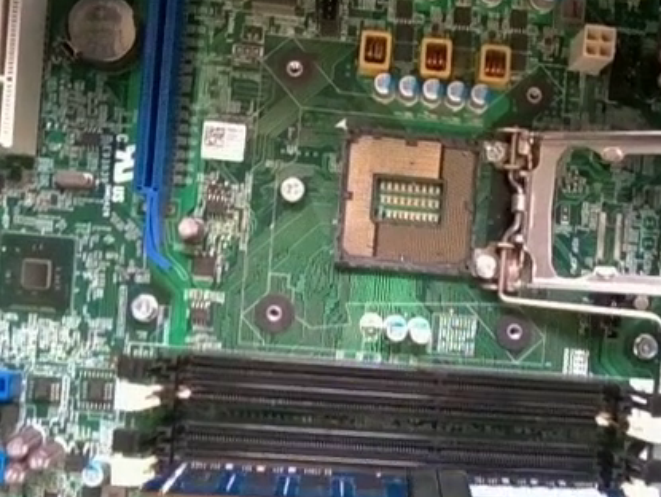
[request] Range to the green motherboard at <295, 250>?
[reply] 0.195 m
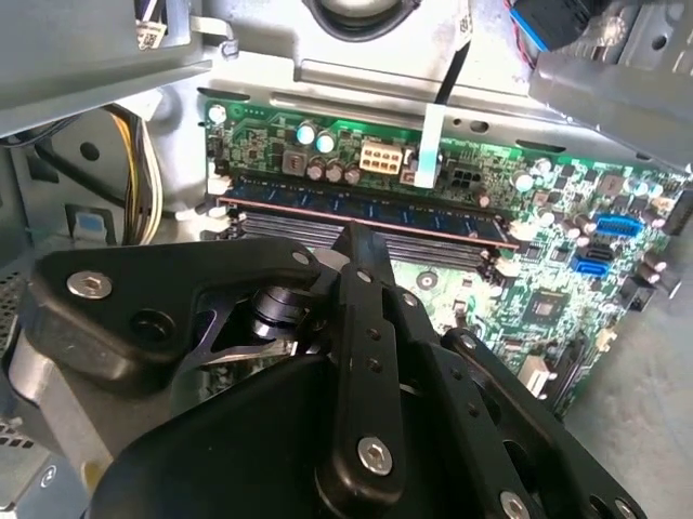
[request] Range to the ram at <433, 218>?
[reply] 0.199 m
